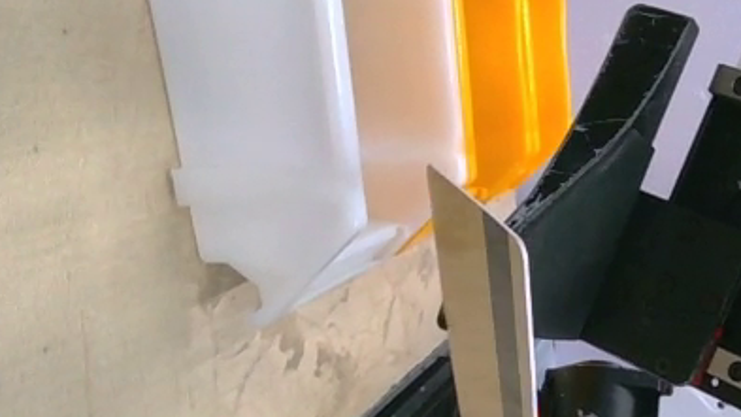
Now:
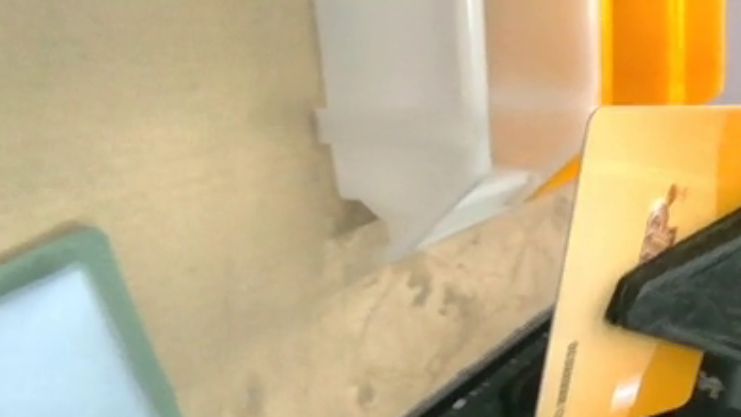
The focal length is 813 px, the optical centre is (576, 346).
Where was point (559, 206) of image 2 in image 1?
[424, 258]
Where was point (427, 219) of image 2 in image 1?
[301, 278]
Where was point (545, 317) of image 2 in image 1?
[420, 371]
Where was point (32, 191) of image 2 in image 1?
out of view
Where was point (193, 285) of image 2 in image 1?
[47, 365]
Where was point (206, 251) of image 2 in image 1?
[60, 327]
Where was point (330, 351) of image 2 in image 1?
out of view
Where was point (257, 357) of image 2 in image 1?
out of view
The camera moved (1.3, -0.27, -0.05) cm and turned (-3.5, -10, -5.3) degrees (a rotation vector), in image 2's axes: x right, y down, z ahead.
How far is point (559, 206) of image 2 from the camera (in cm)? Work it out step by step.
Same point in image 1: (424, 258)
Lens distortion: small
Without the rotation = (424, 258) rotated by (3.5, 10, 5.3) degrees = (578, 202)
Parallax in x = 578 - 559 = 19 px
Pixels from centre = 578 - 576 = 2 px
Depth = (focal length · move right - pixels from centre · move ahead) / parallax = (813 · 1.3 - 2 · (-0.05)) / 19 = (1056.9 - (-0.1)) / 19 = 1057 / 19 = 55.6 cm
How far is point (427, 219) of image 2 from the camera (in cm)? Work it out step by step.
Same point in image 1: (301, 278)
Lens distortion: small
Without the rotation = (301, 278) rotated by (3.5, 10, 5.3) degrees = (459, 214)
Parallax in x = 459 - 427 = 32 px
Pixels from centre = 459 - 576 = -117 px
Depth = (focal length · move right - pixels from centre · move ahead) / parallax = (813 · 1.3 - (-117) · (-0.05)) / 32 = (1056.9 - 5.85) / 32 = 1051.05 / 32 = 32.8 cm
